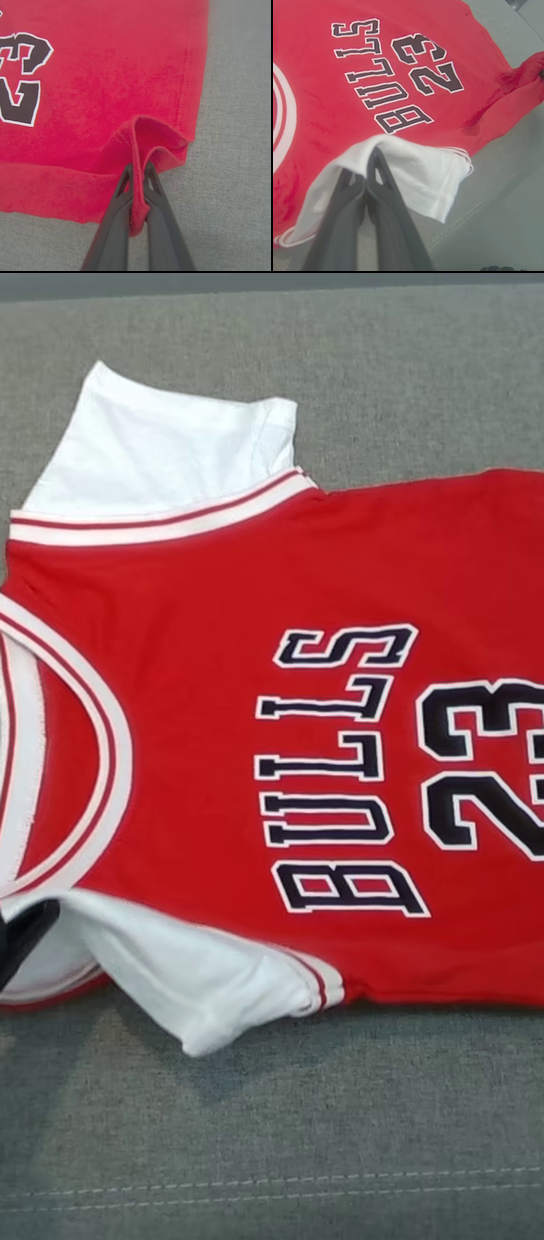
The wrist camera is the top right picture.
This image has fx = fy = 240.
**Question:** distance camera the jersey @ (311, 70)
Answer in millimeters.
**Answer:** ~245 mm.

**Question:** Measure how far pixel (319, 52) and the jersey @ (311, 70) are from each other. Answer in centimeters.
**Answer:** ~3.0 cm.

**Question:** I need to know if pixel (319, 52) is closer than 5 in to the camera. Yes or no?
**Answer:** No.

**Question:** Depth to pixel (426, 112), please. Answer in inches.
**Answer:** ~11.8 in.

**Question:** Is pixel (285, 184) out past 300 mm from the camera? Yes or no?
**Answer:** No.

